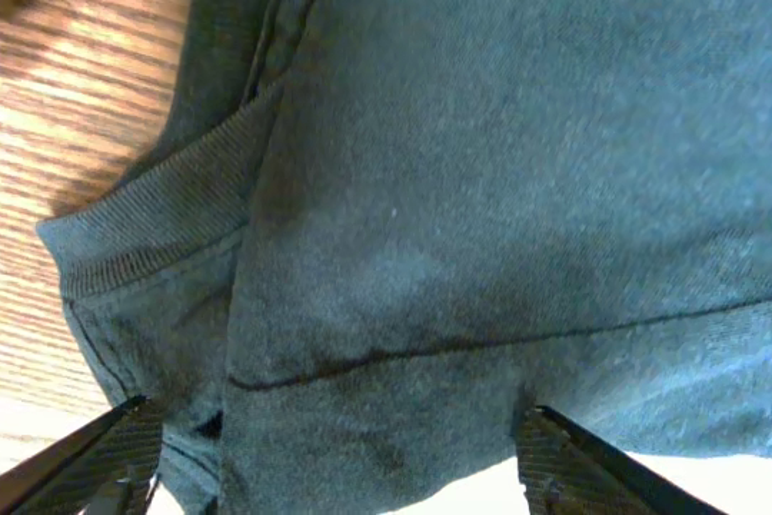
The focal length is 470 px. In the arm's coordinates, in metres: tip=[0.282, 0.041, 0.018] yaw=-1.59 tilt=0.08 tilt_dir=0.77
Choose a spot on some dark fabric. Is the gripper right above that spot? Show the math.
Dark fabric: at (473, 226)
Going straight down, the gripper lands at: (340, 404)
Gap right in the image ≈ 0.025 m
Gap up in the image ≈ 0.038 m
Image right, in the arm's axes = (cos(yaw), sin(yaw)) = (cos(-1.59), sin(-1.59)) = (-0.019, -1.000)
Image up, in the arm's axes = (-sin(yaw), cos(yaw)) = (1.000, -0.019)
Move = gap right × image right + gap up × image up = 0.025 × (-0.019, -1.000) + 0.038 × (1.000, -0.019) = (0.038, -0.026) m
Goal = tip + move = (0.282, 0.041) + (0.038, -0.026) = (0.320, 0.015) m
Length of the move = √(0.038² + (-0.026)²) = 0.046 m
Lined up (within 0.02 m)? 0.046 ≥ 0.02, so no
